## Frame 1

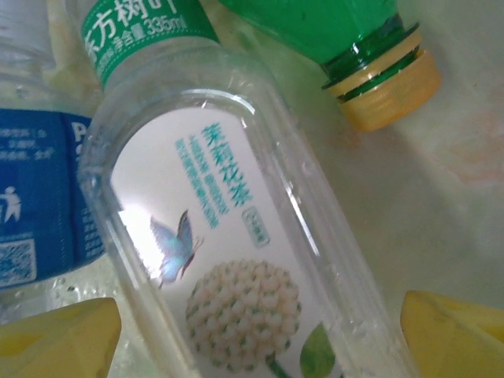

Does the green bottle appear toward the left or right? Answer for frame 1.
Right.
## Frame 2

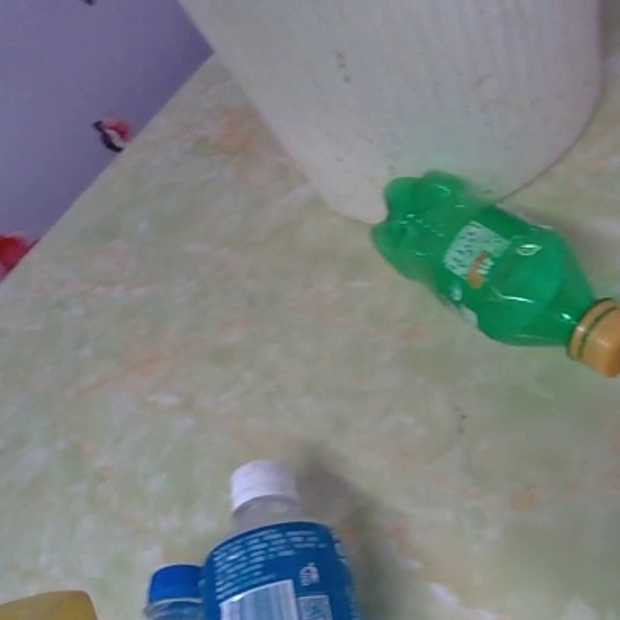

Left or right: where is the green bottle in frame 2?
Right.
